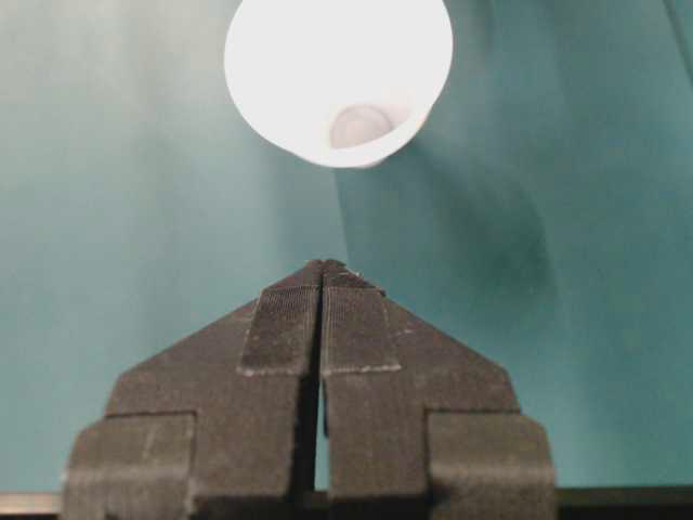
Pixel 192,155 has a depth from the camera of 12.6 in.
Along the camera's viewing axis, pixel 80,366 is 12.1 in out.
The distance of pixel 192,155 from pixel 80,366 is about 4.2 in.
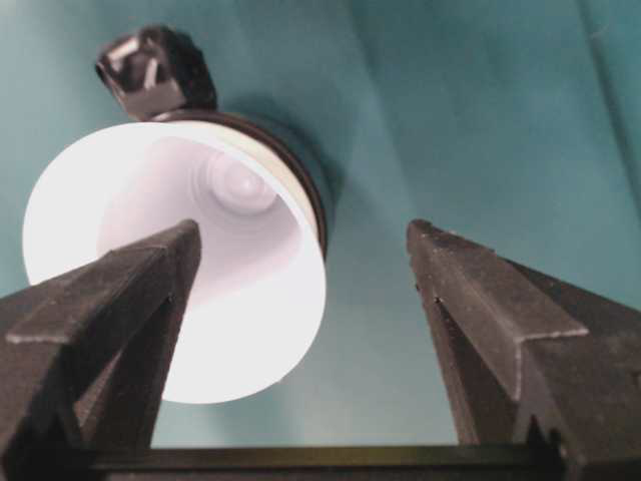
Pixel 483,239 has a depth from the camera of 10.3 in.
Along the camera's viewing axis, pixel 67,312 is 3.8 in out.
The distance of pixel 350,427 from pixel 484,230 is about 4.1 in.
